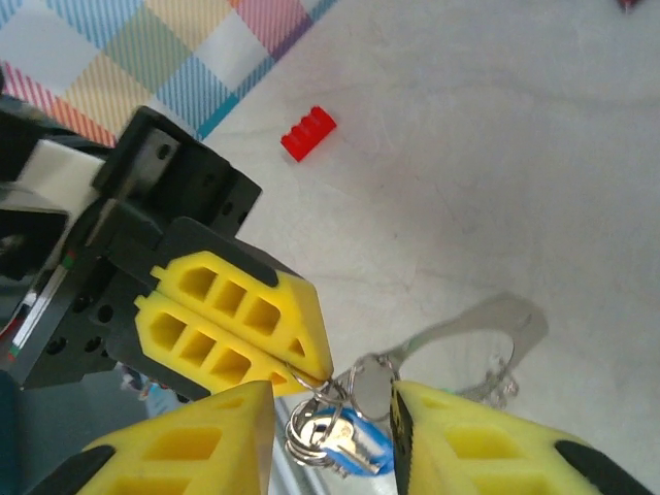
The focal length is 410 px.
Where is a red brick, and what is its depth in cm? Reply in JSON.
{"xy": [308, 134], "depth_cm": 47.3}
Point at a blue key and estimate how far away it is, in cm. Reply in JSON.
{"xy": [355, 454], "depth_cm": 14.3}
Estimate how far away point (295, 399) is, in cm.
35.9
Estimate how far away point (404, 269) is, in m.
0.355
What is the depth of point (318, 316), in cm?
14.3
